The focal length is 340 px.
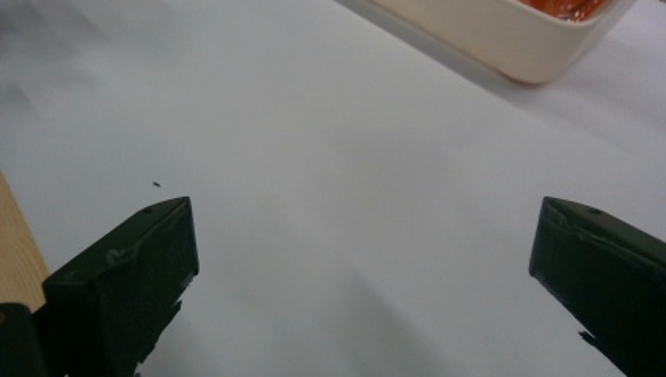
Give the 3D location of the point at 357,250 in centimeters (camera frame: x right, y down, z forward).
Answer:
(1.2, 3.1, 17.0)

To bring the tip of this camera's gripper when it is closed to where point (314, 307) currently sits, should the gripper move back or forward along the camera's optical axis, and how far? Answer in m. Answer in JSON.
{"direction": "forward", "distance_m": 0.042}

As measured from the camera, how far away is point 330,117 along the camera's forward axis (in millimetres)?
221

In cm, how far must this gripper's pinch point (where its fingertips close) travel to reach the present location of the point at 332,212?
7.0

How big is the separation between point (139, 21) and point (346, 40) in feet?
0.560

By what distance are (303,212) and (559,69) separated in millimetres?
192

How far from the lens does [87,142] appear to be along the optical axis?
0.204 meters

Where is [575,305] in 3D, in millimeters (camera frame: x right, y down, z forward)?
(53, 25, 73)

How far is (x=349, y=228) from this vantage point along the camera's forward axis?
177 mm

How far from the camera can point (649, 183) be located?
0.199 metres

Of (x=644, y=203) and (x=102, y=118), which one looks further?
(x=102, y=118)

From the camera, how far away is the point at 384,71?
249 millimetres

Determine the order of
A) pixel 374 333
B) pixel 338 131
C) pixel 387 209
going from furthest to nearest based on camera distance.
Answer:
pixel 338 131, pixel 387 209, pixel 374 333

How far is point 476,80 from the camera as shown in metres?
0.245

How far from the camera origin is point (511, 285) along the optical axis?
16.3 centimetres

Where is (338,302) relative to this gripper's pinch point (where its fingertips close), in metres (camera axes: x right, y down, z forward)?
(-0.006, 0.046, 0.043)

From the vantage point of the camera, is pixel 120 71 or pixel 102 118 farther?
pixel 120 71

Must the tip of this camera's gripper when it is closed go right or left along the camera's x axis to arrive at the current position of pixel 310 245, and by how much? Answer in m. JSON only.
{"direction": "left", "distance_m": 0.020}

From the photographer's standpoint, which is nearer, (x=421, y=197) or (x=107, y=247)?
(x=107, y=247)

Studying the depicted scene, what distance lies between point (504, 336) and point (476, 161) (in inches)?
3.88

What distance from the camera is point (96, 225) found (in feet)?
0.568

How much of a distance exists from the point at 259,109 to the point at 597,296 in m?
0.200

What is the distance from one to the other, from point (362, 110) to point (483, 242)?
0.361 feet

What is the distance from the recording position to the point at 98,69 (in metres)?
0.242

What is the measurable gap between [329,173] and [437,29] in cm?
15.4

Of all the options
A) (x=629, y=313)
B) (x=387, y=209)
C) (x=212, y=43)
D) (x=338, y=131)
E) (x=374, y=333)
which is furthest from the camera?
(x=212, y=43)

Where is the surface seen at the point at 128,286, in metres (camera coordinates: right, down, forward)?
(-0.037, 0.018, 0.061)
